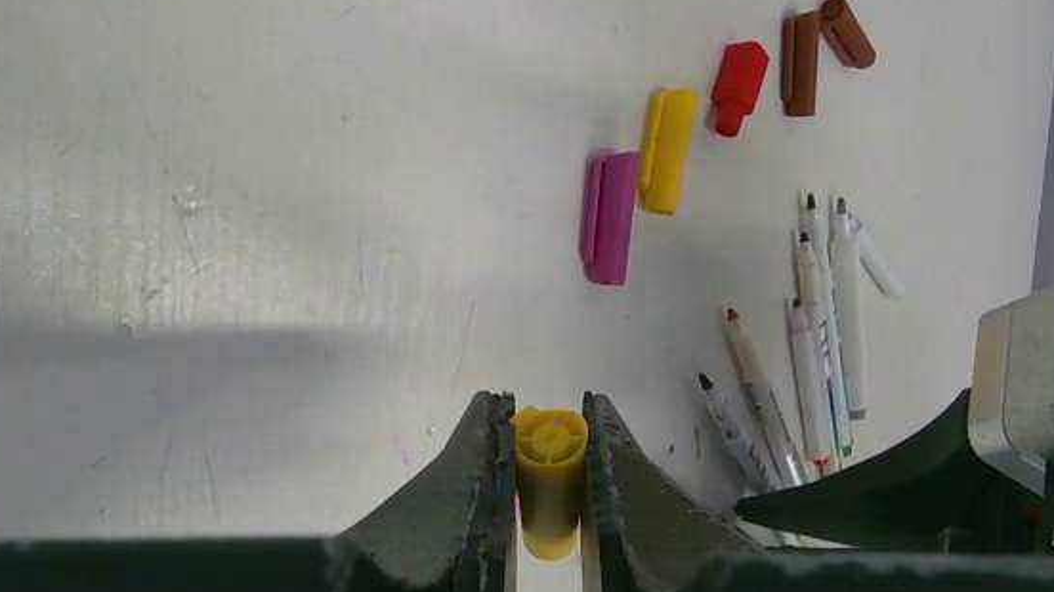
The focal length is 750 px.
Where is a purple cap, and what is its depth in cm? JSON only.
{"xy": [615, 172], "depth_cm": 22.5}
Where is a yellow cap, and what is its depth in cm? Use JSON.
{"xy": [550, 436], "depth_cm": 11.9}
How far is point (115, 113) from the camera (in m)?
0.14
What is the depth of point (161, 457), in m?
0.15
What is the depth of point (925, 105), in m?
0.42
